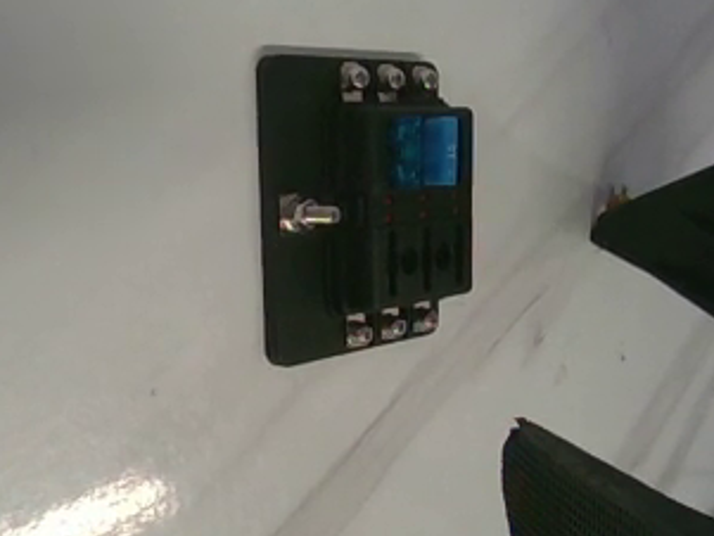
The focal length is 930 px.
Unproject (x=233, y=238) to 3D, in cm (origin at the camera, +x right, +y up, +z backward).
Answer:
(-3.3, 0.8, -24.9)

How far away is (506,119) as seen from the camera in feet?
1.099

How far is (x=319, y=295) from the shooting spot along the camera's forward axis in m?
0.267

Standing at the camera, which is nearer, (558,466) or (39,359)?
(558,466)

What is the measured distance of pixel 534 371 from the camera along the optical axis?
361 mm

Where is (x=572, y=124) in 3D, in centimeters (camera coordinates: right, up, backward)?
(8.0, 5.4, -36.6)

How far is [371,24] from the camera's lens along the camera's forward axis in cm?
28.2

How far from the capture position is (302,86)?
0.849ft

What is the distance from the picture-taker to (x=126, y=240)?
22.5 cm

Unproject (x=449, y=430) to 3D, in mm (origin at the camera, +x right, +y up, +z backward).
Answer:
(31, -56, -326)

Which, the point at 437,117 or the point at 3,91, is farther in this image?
the point at 437,117

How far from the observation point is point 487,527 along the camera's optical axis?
34.8 centimetres

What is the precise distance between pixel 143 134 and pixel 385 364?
0.375 ft

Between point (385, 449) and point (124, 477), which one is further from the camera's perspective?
point (385, 449)

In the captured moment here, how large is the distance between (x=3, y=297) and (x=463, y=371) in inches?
6.87

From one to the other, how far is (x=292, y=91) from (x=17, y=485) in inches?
4.98

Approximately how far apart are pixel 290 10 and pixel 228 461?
0.125m

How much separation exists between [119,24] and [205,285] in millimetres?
69

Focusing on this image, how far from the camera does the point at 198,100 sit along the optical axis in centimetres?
23.7

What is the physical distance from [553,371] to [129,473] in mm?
195

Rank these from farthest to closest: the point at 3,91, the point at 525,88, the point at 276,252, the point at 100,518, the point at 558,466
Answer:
1. the point at 525,88
2. the point at 276,252
3. the point at 100,518
4. the point at 3,91
5. the point at 558,466

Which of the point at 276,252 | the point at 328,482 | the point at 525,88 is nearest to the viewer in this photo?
the point at 276,252

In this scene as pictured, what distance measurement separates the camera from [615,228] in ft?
1.213
